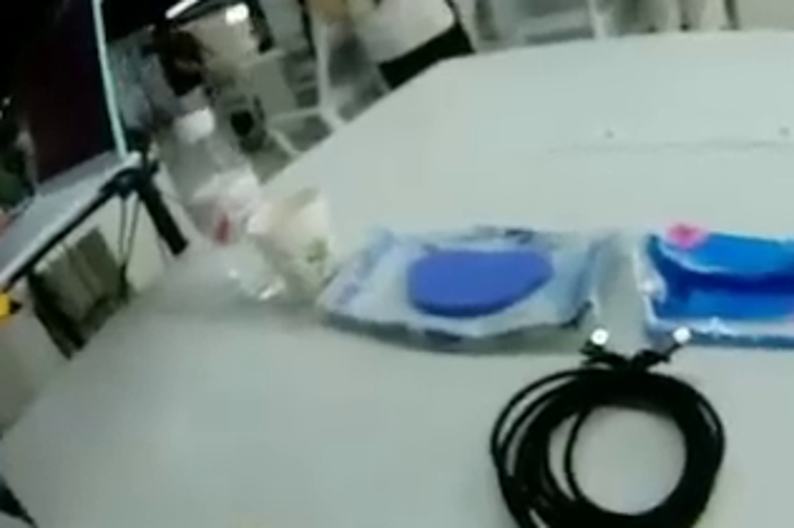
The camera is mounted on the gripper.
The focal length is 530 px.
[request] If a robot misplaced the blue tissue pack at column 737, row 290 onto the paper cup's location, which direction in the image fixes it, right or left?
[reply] right
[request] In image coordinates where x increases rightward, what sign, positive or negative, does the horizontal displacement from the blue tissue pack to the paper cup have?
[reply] negative
